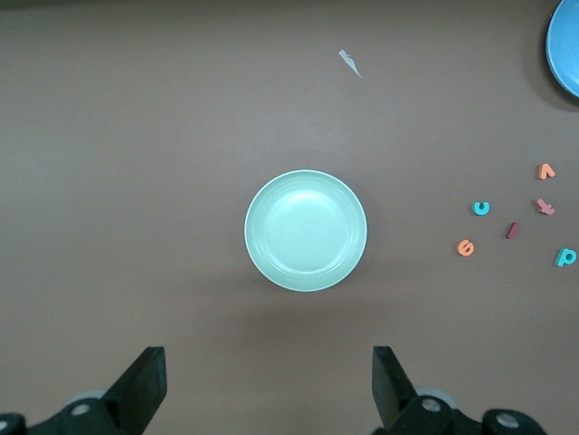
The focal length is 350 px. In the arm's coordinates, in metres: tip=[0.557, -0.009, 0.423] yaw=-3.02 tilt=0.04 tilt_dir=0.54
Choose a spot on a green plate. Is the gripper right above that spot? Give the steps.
Green plate: pixel (306, 230)
Spot straight below the gripper: (296, 232)
Offset right in the picture ≈ 0.015 m
Offset up in the picture ≈ 0.002 m
Picture right, in the arm's axes = (cos(yaw), sin(yaw)) = (cos(-3.02), sin(-3.02)) = (-0.993, -0.121)
Picture up, in the arm's axes = (-sin(yaw), cos(yaw)) = (0.121, -0.993)
Move = offset right × picture right + offset up × picture up = 0.015 × (-0.993, -0.121) + 0.002 × (0.121, -0.993) = (-0.015, -0.004) m
Target = tip + move = (0.557, -0.009) + (-0.015, -0.004) = (0.542, -0.013) m
Length of the move = √((-0.015)² + (-0.004)²) = 0.016 m
Lined up (within 0.02 m)? 0.016 < 0.02, so yes
